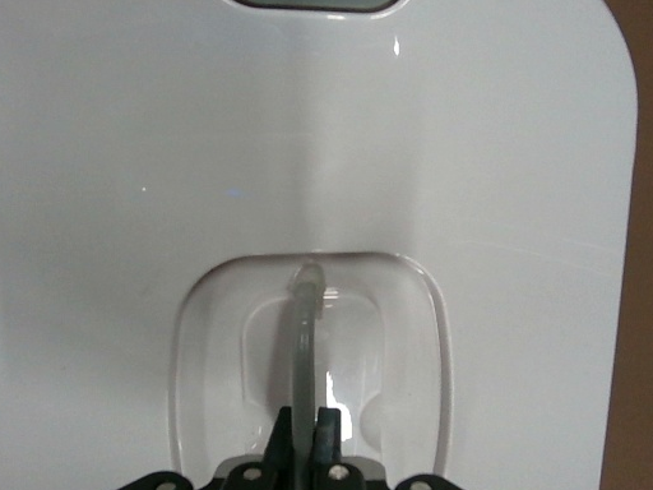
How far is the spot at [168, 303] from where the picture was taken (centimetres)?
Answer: around 18.8 centimetres
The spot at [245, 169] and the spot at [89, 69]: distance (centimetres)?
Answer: around 7.3 centimetres
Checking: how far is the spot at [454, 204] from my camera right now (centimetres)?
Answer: around 19.0 centimetres
